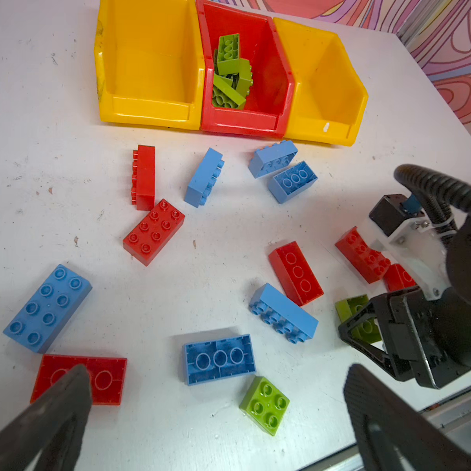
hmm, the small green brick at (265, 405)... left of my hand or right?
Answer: right
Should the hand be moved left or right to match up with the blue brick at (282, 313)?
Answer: right
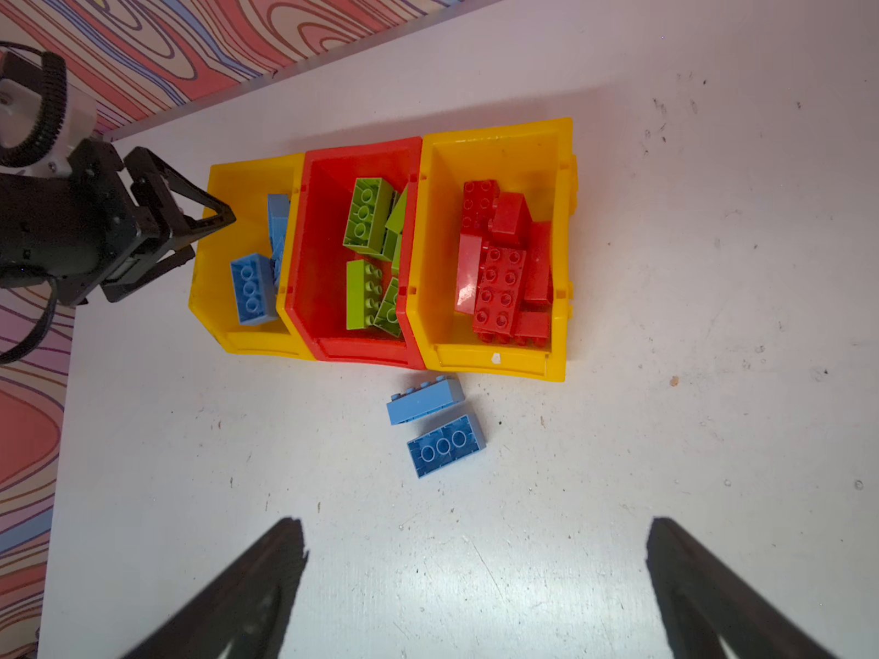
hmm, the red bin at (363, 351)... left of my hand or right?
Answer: left
